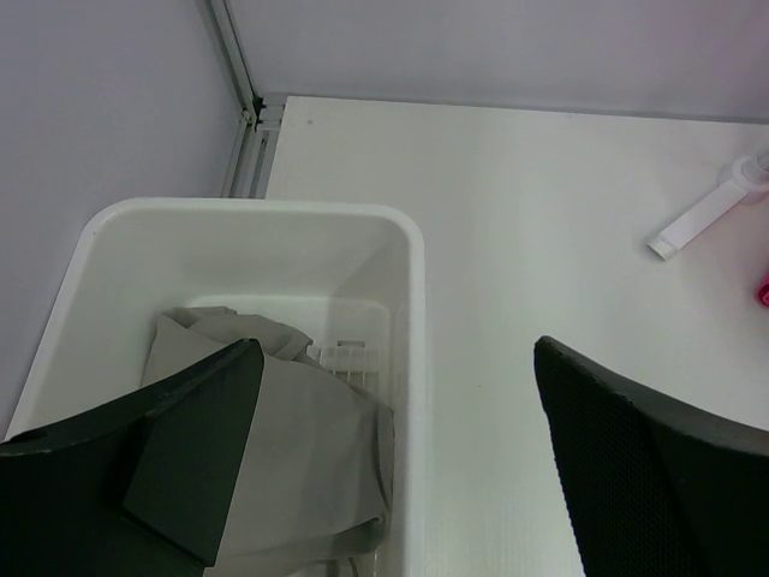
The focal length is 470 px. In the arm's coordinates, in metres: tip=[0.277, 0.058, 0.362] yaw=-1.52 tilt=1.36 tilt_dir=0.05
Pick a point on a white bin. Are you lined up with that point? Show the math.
White bin: pixel (334, 271)
Where the gripper would land if lowered vertically: (394, 457)
Error right in the picture ≈ -0.060 m
Error up in the picture ≈ 0.183 m
Picture right, in the arm's axes = (cos(yaw), sin(yaw)) = (cos(-1.52), sin(-1.52)) = (0.051, -0.999)
Picture up, in the arm's axes = (-sin(yaw), cos(yaw)) = (0.999, 0.051)
Move = error right × picture right + error up × picture up = -0.060 × (0.051, -0.999) + 0.183 × (0.999, 0.051) = (0.180, 0.069) m
Target = tip + move = (0.277, 0.058) + (0.180, 0.069) = (0.457, 0.127) m
Length of the move = √(0.180² + 0.069²) = 0.193 m
Lined up (within 0.02 m)? 0.193 ≥ 0.02, so no
